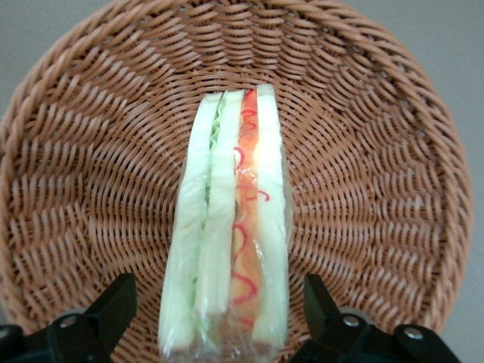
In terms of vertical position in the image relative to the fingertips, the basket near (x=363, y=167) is further up.
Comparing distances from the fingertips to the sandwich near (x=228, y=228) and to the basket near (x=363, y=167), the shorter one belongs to the sandwich.
